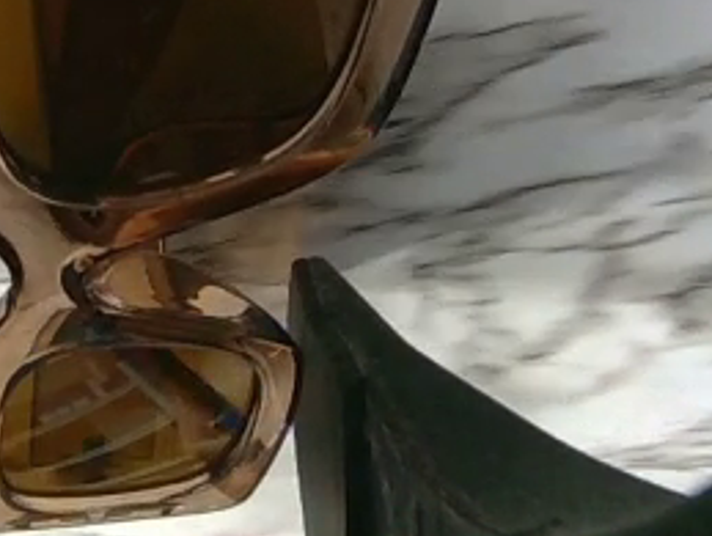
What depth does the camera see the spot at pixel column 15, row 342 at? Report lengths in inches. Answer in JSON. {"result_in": 4.6}
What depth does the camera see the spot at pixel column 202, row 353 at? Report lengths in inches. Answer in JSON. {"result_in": 4.9}
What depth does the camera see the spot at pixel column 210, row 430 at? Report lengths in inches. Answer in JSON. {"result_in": 5.1}
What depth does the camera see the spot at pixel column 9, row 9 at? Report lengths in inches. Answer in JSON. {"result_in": 3.4}
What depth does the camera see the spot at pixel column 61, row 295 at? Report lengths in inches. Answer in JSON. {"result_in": 4.5}
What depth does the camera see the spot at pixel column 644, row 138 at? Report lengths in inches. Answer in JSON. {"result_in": 4.9}
